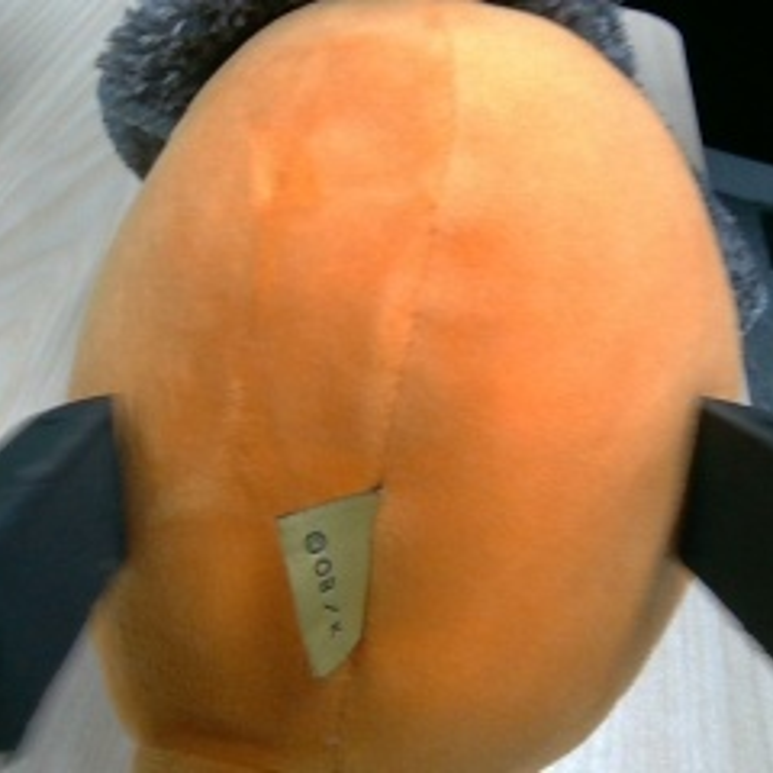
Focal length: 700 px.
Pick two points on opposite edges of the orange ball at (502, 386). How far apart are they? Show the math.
Physical size ~ 9.3 cm
Edge pixels: (72, 386), (742, 386)
Size in pixels = 742 - 72 = 670 px
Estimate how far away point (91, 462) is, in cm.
7.9
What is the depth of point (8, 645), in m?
0.061
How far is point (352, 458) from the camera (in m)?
0.078
